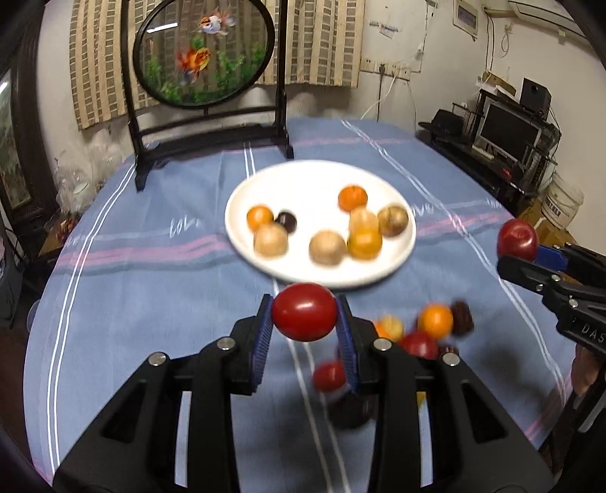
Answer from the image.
Input: what is distance between the surface at (362, 307) and the surface at (305, 109)
Answer in a sentence.
Output: The surface at (362, 307) and the surface at (305, 109) sit about 111.5 cm from each other.
Input: Distance, the surface at (439, 289) to the surface at (427, 182)? Answer in a sentence.
Output: Taking depth into account, the surface at (439, 289) and the surface at (427, 182) are 26.5 cm apart.
Input: The surface at (362, 307) is how far from the camera? Answer in a sentence.
Output: The estimated depth of the surface at (362, 307) from the camera is 23.2 cm.
